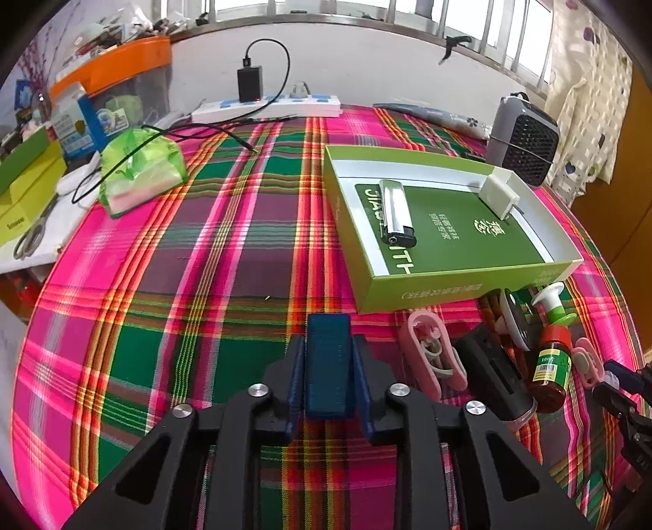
Find which of the lighter at (397, 212) and the blue rectangular block at (327, 359) lies farther from the camera. the lighter
How far from the camera would you say the white charger at (498, 194) is? around 0.206m
What's the spatial distance between the green box tray at (412, 291) and the pink case at (432, 354)? around 0.035m
Camera-to-point (351, 132) range? around 0.316m
Which is the more distant of the green box tray at (412, 291) and the green plastic bag at (138, 174)? the green plastic bag
Do you think the pink case at (432, 354) or point (505, 184) is closer to the camera? the pink case at (432, 354)
Any idea how far the green plastic bag at (138, 174) is from the blue rectangular block at (327, 359)? around 0.224m
